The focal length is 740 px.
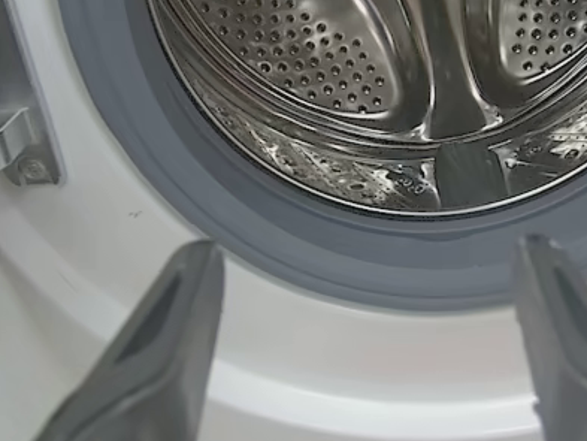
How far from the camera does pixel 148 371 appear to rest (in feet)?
0.29

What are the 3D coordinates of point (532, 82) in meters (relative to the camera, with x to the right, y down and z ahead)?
(0.246, -0.142, 0.740)

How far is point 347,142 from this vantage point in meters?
0.77

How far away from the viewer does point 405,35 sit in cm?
71.7

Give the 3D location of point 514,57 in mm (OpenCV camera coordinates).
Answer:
(223, -165, 727)

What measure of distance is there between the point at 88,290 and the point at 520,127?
49.2 cm

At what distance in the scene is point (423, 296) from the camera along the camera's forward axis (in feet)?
1.31

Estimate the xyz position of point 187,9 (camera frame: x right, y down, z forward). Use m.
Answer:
(-0.103, -0.206, 0.735)

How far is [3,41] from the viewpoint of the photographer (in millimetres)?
342

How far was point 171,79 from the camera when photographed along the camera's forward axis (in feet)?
1.26

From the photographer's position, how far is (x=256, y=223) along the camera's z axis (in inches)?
15.23

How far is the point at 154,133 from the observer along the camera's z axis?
1.195 feet

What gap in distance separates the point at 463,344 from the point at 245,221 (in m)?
0.14

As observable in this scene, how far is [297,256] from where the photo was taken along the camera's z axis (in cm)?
39.6

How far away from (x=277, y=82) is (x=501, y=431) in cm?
45.3
